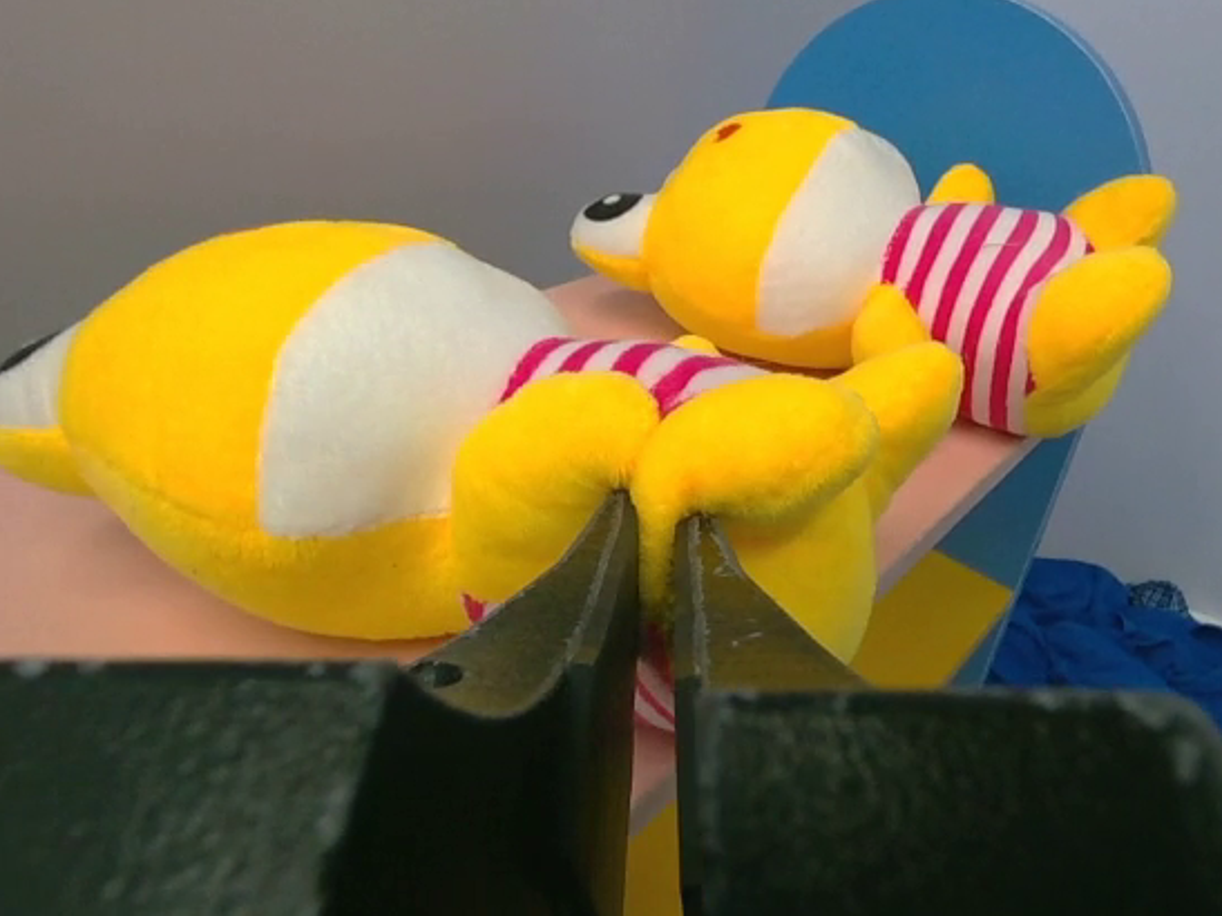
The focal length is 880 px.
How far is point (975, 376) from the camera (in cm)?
28.3
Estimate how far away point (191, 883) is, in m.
0.031
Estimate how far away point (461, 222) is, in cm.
42.5
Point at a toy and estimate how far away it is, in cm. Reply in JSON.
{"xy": [787, 237], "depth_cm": 28.5}
